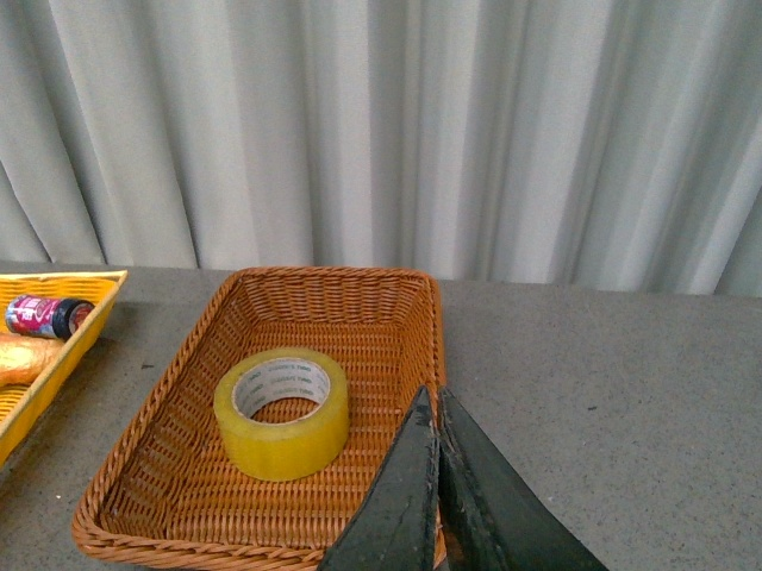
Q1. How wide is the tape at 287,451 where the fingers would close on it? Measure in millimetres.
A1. About 101 mm

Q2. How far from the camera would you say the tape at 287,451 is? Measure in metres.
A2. About 0.360 m

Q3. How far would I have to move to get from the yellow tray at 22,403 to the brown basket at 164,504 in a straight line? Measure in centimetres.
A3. About 15.6 cm

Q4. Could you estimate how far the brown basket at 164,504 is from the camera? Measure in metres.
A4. About 0.357 m

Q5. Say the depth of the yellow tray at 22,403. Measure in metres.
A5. About 0.392 m

